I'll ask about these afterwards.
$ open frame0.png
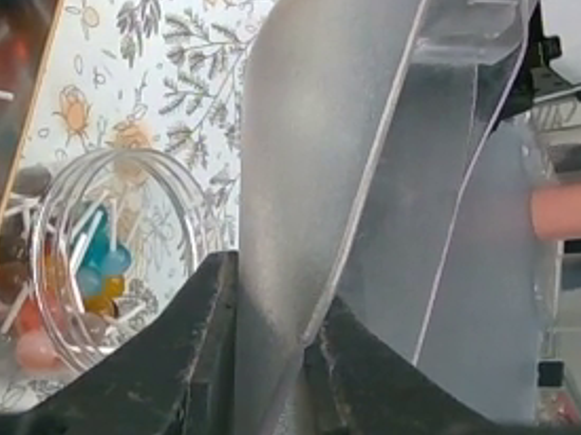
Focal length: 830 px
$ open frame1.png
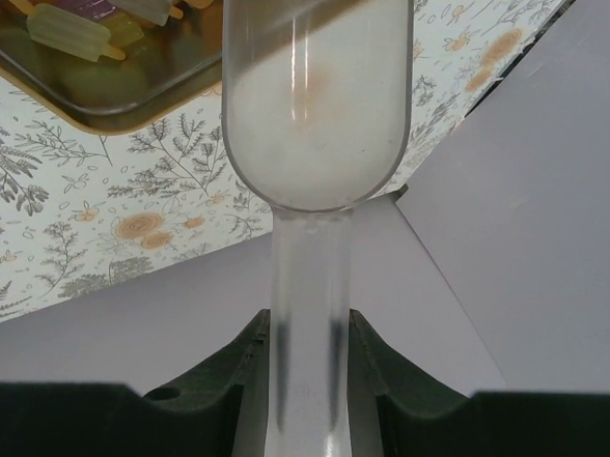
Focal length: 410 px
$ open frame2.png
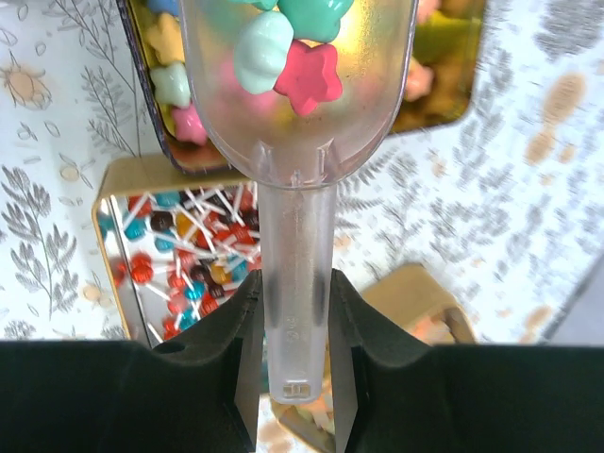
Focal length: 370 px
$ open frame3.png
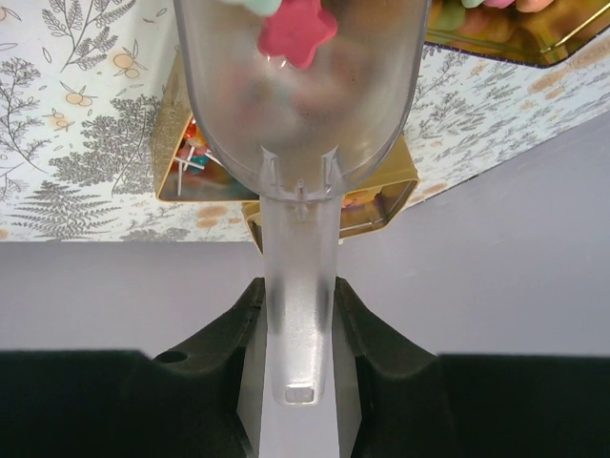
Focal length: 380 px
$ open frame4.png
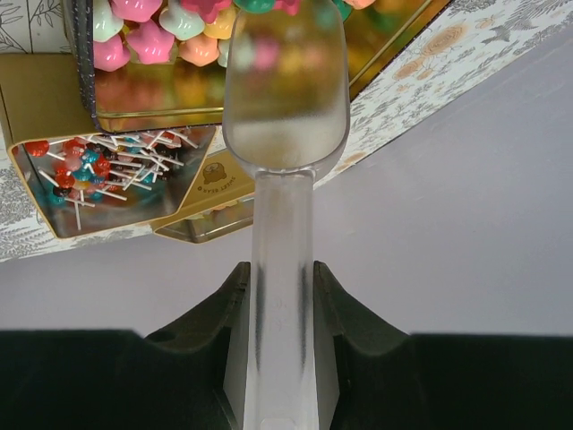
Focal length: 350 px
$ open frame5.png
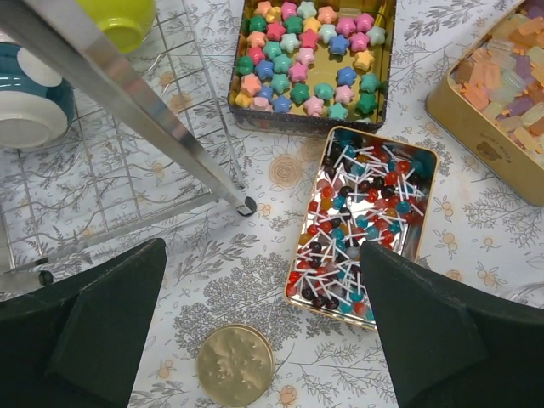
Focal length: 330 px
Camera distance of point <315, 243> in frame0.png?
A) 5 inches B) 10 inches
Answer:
A)
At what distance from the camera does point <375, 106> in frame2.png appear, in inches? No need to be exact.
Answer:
4 inches
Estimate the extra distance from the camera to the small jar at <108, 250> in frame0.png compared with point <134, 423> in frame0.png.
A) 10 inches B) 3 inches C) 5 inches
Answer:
A)
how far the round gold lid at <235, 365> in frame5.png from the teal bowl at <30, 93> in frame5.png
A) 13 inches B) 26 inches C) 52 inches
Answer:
A)
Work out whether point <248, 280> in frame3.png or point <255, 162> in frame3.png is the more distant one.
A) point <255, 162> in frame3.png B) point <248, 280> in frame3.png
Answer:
B)
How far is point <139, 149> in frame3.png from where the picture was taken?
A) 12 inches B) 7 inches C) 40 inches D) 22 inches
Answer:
A)
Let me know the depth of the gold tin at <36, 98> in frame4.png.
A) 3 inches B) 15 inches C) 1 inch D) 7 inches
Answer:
D)
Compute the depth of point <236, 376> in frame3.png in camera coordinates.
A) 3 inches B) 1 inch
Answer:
A)
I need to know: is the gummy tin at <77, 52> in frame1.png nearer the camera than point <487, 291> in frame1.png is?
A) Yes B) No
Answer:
A)
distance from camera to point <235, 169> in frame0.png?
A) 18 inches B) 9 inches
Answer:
A)
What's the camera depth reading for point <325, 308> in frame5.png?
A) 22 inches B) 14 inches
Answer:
B)
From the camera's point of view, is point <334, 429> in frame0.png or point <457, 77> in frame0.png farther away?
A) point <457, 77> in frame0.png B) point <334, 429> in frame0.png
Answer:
A)
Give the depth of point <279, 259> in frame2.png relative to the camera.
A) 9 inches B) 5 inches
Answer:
B)
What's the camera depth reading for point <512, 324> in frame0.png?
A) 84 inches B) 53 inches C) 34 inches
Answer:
C)
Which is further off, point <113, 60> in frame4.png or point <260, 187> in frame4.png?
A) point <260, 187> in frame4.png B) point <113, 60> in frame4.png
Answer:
B)
